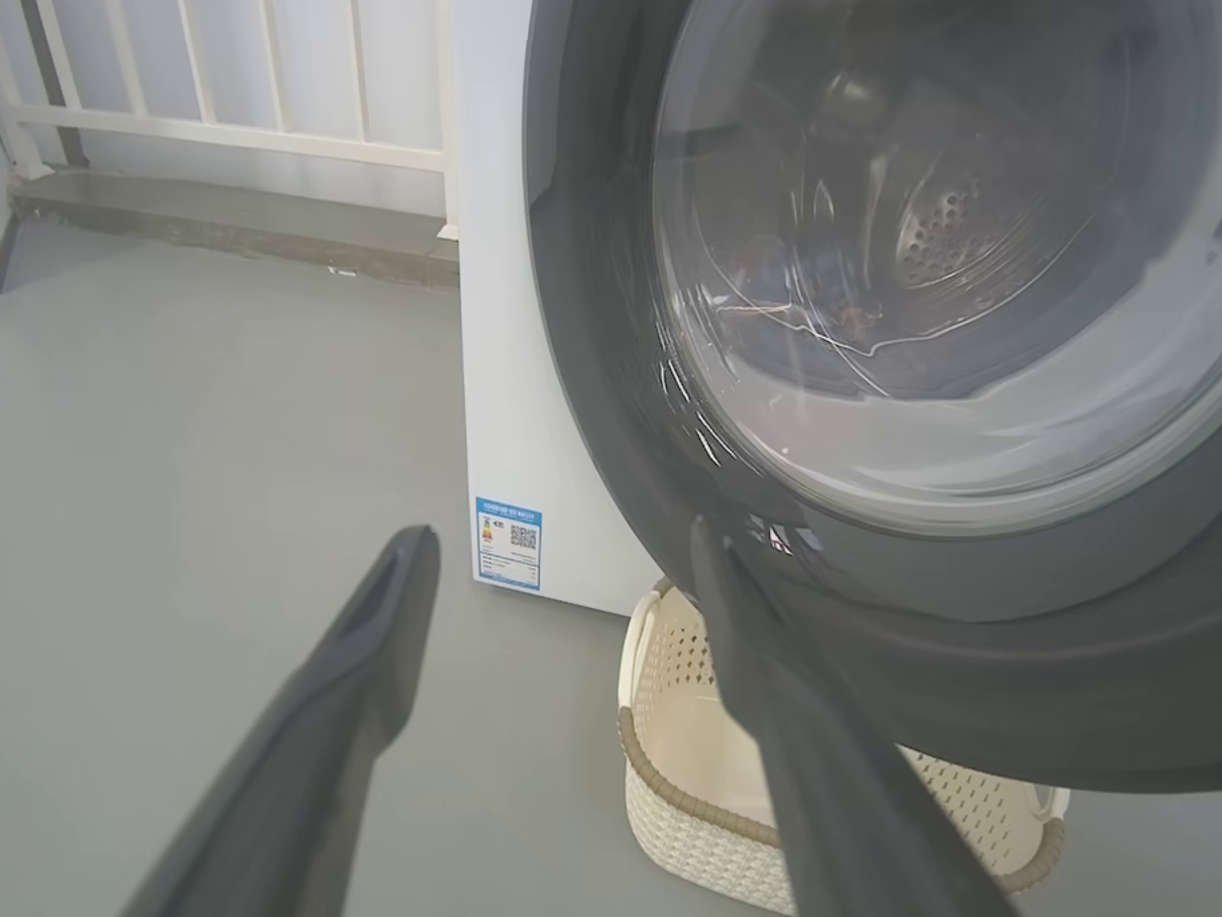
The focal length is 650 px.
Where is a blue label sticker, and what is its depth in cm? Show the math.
Pixel: (507, 543)
Endpoints: (476, 545), (542, 545)
Size in pixels = 542 − 476 = 66 px
Physical size ≈ 7.1 cm
Depth = focal length × physical size / size in pixels = 650 × 7.1 / 66 = 69.9 cm
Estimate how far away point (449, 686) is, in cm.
62.4
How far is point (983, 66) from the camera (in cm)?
37.4
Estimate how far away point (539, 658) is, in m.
0.66
